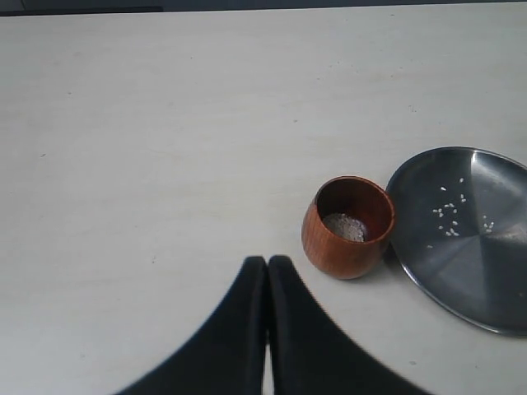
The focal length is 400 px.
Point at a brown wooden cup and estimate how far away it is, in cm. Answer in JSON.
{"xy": [342, 258], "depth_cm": 34.0}
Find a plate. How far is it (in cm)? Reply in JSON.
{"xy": [458, 197], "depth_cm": 44.3}
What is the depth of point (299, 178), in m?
0.451
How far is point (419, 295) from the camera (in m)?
0.382
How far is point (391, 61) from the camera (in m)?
0.578
